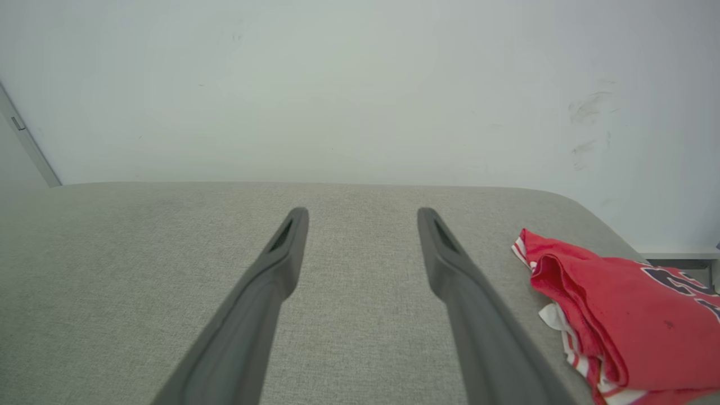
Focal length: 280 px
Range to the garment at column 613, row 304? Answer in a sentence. The image puts the garment at column 613, row 304 at a depth of 21.8 centimeters.
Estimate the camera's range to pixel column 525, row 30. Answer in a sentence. From the lens, pixel column 525, row 30 is about 49.6 centimeters away.
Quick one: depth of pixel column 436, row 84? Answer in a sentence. Relative to the camera, pixel column 436, row 84 sits at a depth of 55.4 centimeters.
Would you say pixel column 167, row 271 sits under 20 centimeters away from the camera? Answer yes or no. No
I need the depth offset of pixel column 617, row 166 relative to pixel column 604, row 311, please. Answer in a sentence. The difference in camera distance, pixel column 617, row 166 minus pixel column 604, row 311, is 39.6 centimeters.
